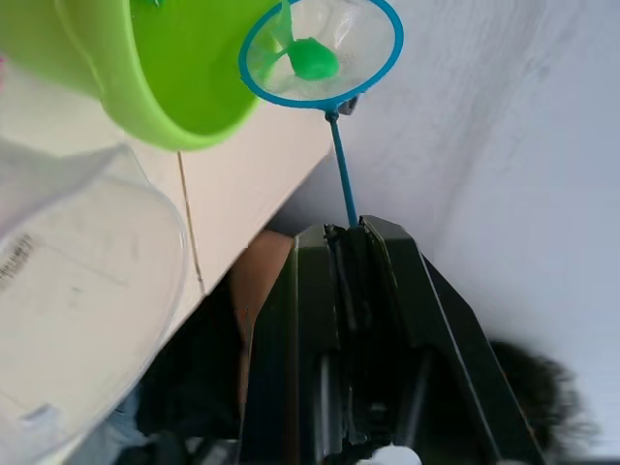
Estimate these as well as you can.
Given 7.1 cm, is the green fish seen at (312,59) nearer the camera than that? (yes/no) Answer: no
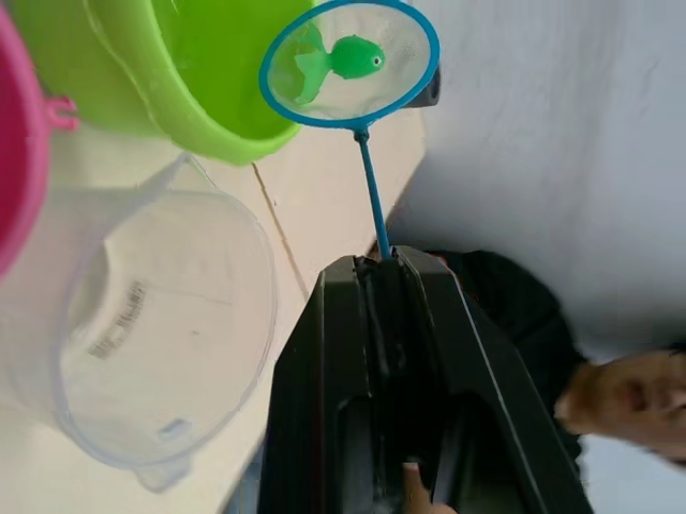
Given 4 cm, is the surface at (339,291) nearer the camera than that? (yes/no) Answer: no
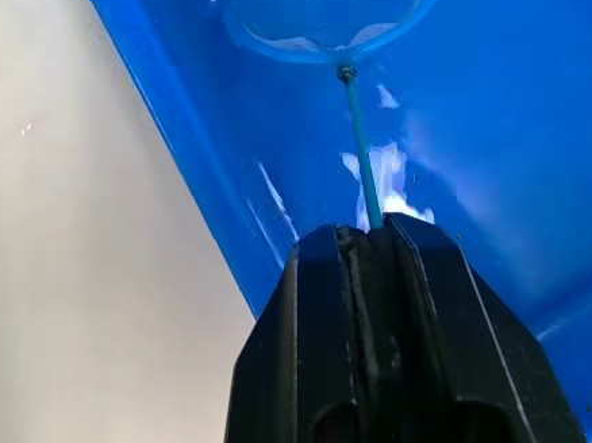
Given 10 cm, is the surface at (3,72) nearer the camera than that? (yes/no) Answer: no
